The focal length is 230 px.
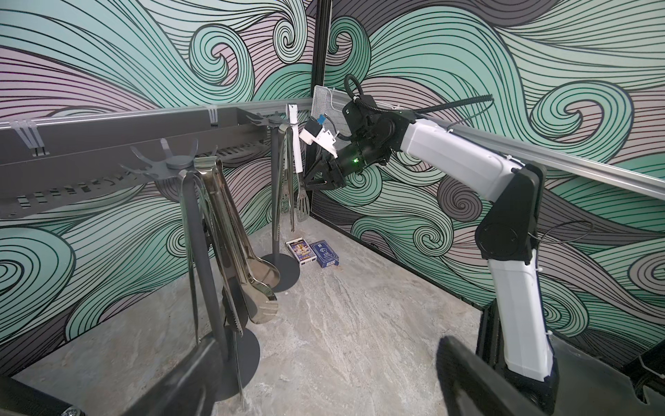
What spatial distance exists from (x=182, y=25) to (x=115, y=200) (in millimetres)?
350

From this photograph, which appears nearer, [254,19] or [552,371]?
[552,371]

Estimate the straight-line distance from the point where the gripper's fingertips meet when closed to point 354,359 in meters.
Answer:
0.499

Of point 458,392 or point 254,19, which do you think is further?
point 254,19

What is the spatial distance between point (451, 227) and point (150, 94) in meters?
0.804

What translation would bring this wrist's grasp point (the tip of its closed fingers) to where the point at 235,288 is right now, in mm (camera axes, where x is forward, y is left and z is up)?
(246, 136, -55)

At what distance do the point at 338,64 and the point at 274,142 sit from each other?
0.398 metres

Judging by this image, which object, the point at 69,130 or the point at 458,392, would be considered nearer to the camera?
the point at 458,392

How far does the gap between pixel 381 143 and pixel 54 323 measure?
0.736 m

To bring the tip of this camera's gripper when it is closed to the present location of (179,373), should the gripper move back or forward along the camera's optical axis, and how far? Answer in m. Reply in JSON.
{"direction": "back", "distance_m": 0.023}

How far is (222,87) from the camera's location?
21.37 inches

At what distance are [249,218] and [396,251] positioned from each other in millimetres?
533

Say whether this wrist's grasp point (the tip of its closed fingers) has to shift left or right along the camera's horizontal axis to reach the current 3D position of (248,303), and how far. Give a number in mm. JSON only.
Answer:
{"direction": "left", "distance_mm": 114}

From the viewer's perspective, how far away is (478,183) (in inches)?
14.50

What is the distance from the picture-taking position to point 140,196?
0.513m

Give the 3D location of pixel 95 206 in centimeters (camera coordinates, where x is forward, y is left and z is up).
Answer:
(45.6, 45.6, 1.0)

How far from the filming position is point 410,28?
57.0 cm

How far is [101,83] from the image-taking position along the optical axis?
39.0 cm

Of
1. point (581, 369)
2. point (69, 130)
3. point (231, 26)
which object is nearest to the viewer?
point (69, 130)

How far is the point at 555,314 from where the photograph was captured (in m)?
0.629

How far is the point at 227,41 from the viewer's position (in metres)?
0.512

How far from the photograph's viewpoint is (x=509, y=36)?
48.1 centimetres

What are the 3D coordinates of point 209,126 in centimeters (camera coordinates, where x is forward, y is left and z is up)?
(51.4, 26.2, 17.7)

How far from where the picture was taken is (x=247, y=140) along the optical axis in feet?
1.578

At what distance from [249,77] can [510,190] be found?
1.953 feet

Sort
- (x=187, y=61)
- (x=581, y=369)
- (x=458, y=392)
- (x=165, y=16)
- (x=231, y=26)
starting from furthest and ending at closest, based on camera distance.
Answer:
(x=581, y=369) > (x=231, y=26) > (x=187, y=61) > (x=165, y=16) > (x=458, y=392)

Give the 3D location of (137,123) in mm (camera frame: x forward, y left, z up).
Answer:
(415, 341, 148)
